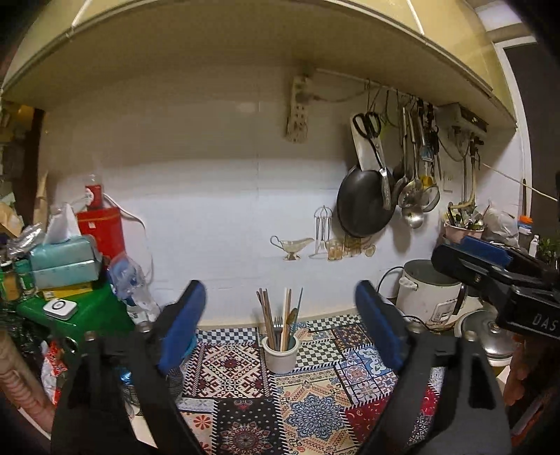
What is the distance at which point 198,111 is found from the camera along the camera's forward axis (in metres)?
0.498

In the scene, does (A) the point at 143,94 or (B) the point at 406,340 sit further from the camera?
(A) the point at 143,94

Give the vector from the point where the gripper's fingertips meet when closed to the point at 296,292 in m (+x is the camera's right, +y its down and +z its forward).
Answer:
(0.051, 0.177, 0.533)

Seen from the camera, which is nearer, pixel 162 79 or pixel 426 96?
pixel 162 79

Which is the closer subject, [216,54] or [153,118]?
[216,54]

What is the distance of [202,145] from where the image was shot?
521mm

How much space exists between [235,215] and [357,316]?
54.8 centimetres

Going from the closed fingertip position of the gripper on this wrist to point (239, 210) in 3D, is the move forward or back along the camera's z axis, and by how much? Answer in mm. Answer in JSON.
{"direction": "forward", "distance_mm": 448}

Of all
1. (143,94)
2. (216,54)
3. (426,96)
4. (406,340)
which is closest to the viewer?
(406,340)

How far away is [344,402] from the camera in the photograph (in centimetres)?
35.7

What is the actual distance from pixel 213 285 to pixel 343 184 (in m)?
0.471

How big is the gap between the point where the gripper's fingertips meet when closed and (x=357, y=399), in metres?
0.475

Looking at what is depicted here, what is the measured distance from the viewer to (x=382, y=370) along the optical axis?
1.434ft

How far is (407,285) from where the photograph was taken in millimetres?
583

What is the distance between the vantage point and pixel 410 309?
59.2 centimetres

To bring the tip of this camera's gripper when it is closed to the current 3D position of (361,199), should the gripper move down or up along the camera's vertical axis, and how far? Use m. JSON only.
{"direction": "up", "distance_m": 0.108}

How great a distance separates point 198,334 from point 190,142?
0.568 m

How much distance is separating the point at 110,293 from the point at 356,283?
29.45 inches

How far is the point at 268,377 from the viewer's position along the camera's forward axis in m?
0.453

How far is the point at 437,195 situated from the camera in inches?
24.05

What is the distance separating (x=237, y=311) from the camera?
635mm

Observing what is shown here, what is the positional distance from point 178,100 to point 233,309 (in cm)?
64.7

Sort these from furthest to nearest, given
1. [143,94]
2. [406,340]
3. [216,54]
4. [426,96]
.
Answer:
1. [426,96]
2. [143,94]
3. [216,54]
4. [406,340]

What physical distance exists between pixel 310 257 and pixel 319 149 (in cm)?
32.2

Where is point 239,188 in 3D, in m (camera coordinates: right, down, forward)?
(-0.110, -0.100, 0.566)

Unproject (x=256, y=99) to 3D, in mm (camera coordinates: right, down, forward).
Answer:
(-66, -350, 523)

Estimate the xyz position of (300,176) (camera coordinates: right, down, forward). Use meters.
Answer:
(0.056, -0.138, 0.593)
